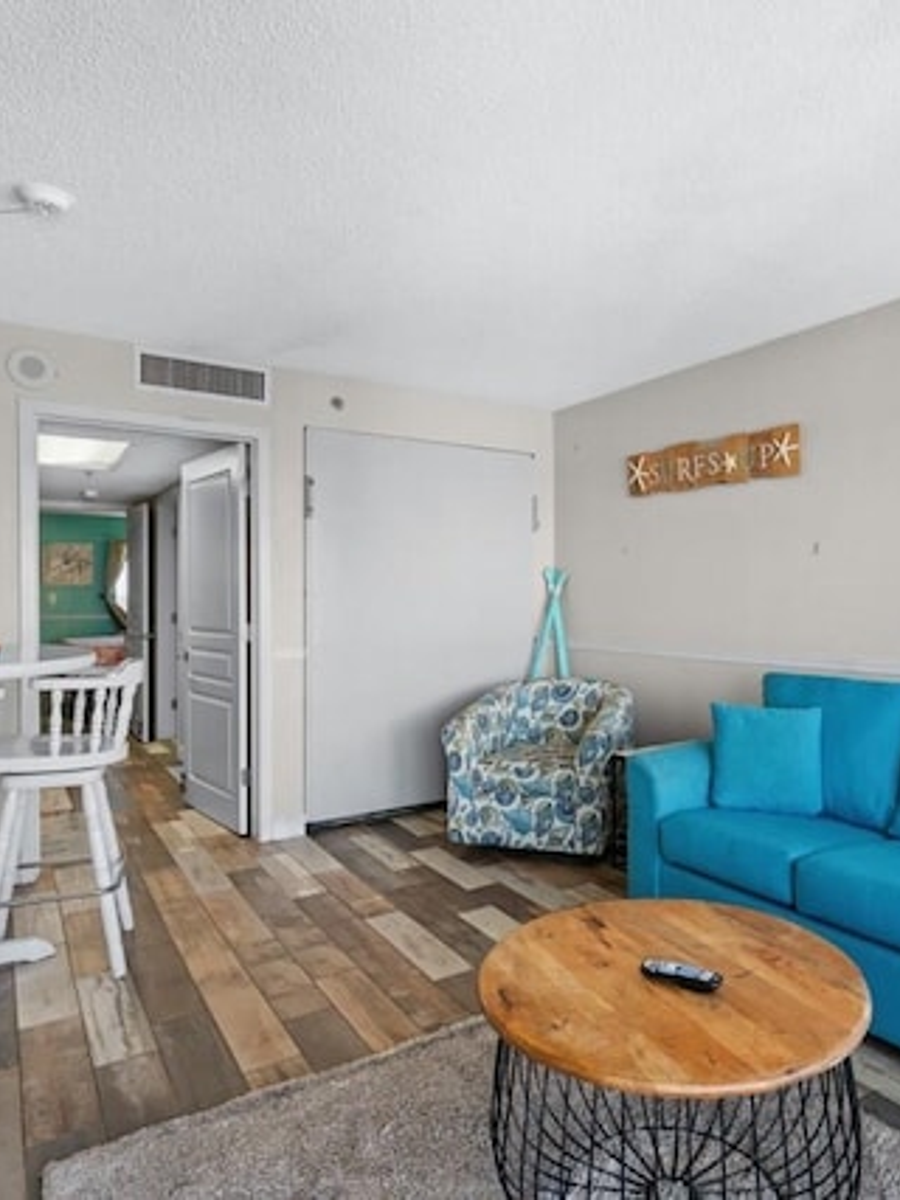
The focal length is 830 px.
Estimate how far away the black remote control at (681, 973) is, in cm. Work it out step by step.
Edge pixels: (640, 963), (721, 985)
True size parallel to the image plane ≈ 16.3 cm
Size in the image = √((721 − 640)² + (985 − 963)²) = 84 px
Depth = focal length × true size ÷ size in the image = 830 × 16.3 ÷ 84 = 161.1 cm
